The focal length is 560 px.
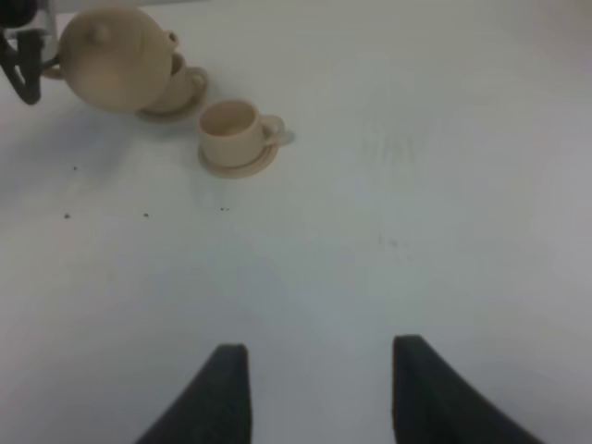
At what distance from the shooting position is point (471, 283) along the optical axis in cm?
41.2

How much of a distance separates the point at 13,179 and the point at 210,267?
228mm

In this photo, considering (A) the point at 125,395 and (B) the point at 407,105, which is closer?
(A) the point at 125,395

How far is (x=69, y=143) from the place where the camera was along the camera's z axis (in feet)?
1.835

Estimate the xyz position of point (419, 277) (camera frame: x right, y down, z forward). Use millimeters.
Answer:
(90, 41, 419)

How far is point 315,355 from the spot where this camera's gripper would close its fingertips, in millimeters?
271

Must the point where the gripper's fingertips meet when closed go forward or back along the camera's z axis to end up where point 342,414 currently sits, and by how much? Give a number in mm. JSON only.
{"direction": "forward", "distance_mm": 236}

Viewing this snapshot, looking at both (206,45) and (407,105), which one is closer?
(407,105)

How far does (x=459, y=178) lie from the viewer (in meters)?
0.481

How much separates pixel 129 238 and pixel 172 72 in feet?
0.608

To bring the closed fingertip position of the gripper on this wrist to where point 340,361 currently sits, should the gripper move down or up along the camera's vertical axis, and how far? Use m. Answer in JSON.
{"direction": "down", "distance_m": 0.063}

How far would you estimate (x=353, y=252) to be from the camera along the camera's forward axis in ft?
1.446

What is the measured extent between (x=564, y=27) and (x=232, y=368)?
639 mm

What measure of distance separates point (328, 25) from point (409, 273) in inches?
14.20

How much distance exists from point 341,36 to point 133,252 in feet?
1.150

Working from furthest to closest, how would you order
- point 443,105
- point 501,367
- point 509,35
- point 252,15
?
point 252,15
point 509,35
point 443,105
point 501,367

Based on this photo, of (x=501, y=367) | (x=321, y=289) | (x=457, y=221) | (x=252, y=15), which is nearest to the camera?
(x=501, y=367)

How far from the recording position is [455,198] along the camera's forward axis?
0.468 m

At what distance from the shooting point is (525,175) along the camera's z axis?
47.7 cm

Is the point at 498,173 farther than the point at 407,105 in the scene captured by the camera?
No

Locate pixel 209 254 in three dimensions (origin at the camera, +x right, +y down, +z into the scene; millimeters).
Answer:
(-71, 26, 451)

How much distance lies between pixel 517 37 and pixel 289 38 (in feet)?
0.813

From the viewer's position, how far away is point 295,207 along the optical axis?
477 mm

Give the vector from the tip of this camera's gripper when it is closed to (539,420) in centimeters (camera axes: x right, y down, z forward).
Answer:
(14.3, 8.9, 22.3)

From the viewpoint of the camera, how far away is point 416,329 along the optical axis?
1.282ft

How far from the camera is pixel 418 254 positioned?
17.04 inches

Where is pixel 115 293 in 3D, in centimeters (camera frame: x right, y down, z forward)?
(-14.0, 5.4, 43.3)
